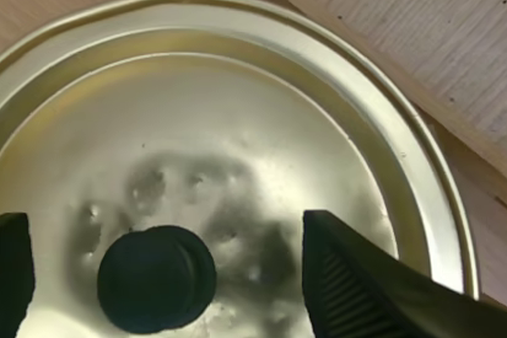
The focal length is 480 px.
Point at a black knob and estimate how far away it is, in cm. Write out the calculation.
Pixel: (156, 279)
Endpoints: (145, 230), (166, 329)
Span in the image = sqrt((166 - 145)^2 + (329 - 230)^2) = 101 px
Actual span: about 2.3 cm
Distance = focal length * actual span / span in the image = 480 * 2.3 / 101 = 10.9 cm
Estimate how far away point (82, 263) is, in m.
0.137
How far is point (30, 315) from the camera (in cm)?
13.8
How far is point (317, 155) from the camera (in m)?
0.142
